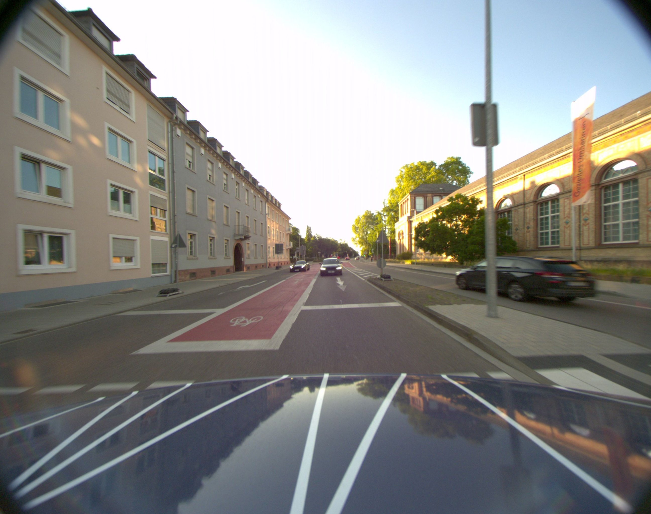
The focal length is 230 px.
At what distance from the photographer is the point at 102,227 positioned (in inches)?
418

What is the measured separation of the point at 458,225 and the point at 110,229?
3159 centimetres

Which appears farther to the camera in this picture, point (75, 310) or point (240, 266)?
point (240, 266)

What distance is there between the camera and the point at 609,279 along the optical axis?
5.51 metres

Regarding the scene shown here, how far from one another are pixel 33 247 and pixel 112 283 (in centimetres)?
315

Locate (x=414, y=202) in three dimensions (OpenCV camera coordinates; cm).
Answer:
(2081, -1354, 5407)

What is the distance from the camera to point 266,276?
23364mm

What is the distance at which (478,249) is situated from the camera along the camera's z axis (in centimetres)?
2250

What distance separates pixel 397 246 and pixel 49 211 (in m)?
63.5

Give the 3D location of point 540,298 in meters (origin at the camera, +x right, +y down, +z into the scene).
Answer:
(6.06, 1.09, 6.47)

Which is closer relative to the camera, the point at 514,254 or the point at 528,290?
the point at 528,290

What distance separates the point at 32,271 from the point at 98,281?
2272 mm

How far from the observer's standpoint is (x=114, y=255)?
11.3 meters

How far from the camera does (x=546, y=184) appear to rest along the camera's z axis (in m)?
20.8

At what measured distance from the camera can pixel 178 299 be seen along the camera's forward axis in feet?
33.4

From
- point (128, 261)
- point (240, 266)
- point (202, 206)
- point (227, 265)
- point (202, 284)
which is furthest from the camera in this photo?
point (240, 266)

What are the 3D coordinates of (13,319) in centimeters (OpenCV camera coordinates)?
(-947, 182, 691)

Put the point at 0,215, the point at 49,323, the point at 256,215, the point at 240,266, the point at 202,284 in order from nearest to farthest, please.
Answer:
1. the point at 49,323
2. the point at 0,215
3. the point at 202,284
4. the point at 240,266
5. the point at 256,215

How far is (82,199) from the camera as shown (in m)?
9.78

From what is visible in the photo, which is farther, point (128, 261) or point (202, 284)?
point (202, 284)

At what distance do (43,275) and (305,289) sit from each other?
10.0 m

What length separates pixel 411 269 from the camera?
28.1m

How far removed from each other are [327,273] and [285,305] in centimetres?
1180
